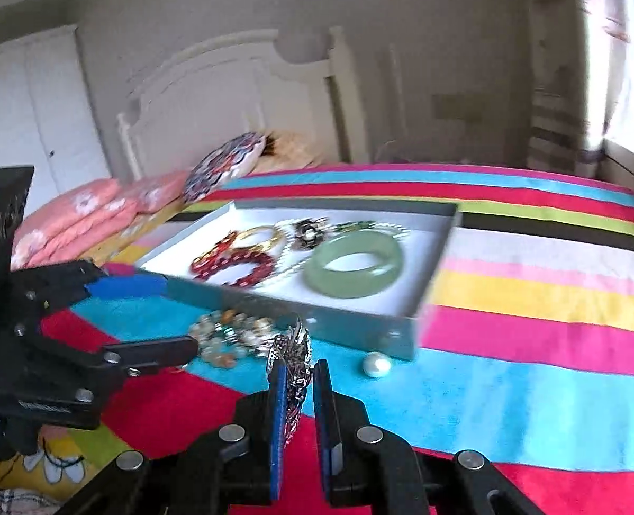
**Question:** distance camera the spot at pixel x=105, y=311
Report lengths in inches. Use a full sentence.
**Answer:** The spot at pixel x=105, y=311 appears at a camera distance of 11.9 inches.

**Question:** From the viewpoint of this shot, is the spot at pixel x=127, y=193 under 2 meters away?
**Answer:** yes

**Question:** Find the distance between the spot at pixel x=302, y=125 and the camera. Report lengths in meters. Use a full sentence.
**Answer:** The distance between the lens and the spot at pixel x=302, y=125 is 1.276 meters.

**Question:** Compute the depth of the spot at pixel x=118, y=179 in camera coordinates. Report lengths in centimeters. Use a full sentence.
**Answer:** Along the camera's viewing axis, the spot at pixel x=118, y=179 is 207.2 centimeters out.

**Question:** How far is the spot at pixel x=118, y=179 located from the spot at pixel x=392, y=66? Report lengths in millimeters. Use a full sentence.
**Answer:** Measured point to point, the spot at pixel x=118, y=179 and the spot at pixel x=392, y=66 are 2033 millimeters apart.

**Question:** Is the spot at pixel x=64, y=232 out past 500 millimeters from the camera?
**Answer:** yes

